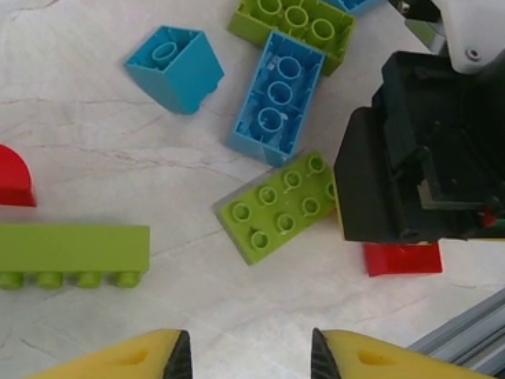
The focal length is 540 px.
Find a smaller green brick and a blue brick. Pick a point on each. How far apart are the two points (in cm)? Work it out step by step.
Smaller green brick: pixel (266, 215), depth ≈ 26.6 cm
Blue brick: pixel (273, 115), depth ≈ 27.1 cm
Difference across the image ≈ 5.0 cm
Depth difference = 27.1 - 26.6 = 0.5 cm
Distance = √(difference across the image² + depth difference²) = √(5.0² + 0.5²) = 5.0 cm
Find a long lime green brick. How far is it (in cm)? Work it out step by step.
Position in the image: (273, 4)
Edges: (241, 0), (346, 50)
Apparent size = √((346 - 241)² + (50 - 0)²) = 116 px
Actual size ≈ 6.3 cm
Distance = focal length × actual size / apparent size = 540 × 6.3 / 116 = 29.3 cm
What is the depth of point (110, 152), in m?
0.264
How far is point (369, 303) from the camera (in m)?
0.276
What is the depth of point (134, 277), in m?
0.224
